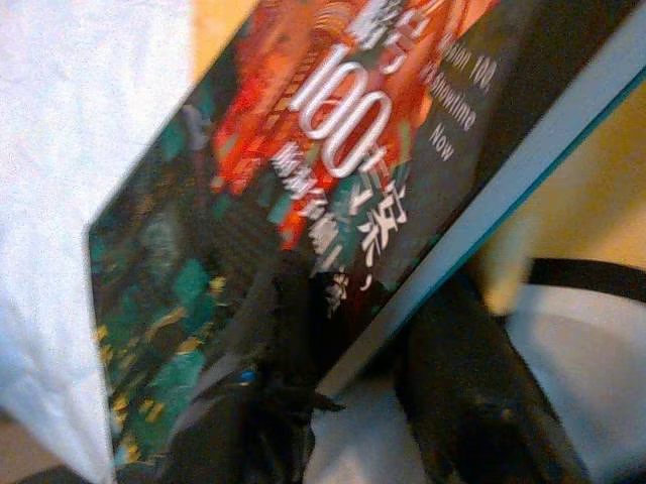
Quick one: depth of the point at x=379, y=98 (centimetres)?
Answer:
About 9.4 centimetres from the camera.
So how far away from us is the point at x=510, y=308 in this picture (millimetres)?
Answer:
The camera is 80 millimetres from the point at x=510, y=308.
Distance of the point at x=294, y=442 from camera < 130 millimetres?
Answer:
yes
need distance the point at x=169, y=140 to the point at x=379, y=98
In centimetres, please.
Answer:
I get 12.4 centimetres.
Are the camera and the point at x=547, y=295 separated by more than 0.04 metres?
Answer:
yes
